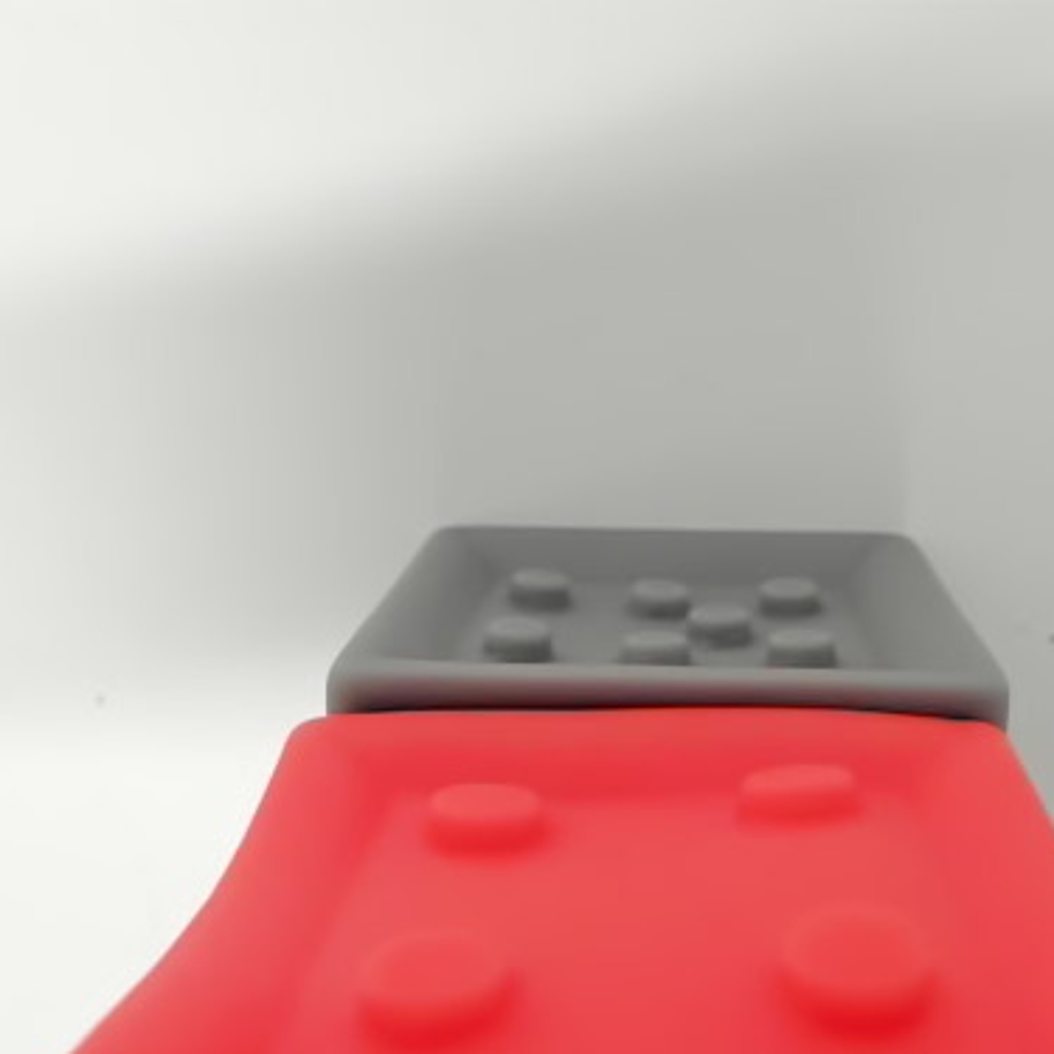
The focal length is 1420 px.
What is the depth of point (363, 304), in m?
0.15
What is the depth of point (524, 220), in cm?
15.0
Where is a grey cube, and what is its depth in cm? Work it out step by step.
Pixel: (729, 616)
Endpoints: (370, 618), (969, 628)
Size in pixels = √((969 − 370)² + (628 − 618)²) = 599 px
Real size ≈ 5.0 cm
Distance from the camera = focal length × real size / size in pixels = 1420 × 5.0 / 599 = 11.9 cm
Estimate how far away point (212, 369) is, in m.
0.15
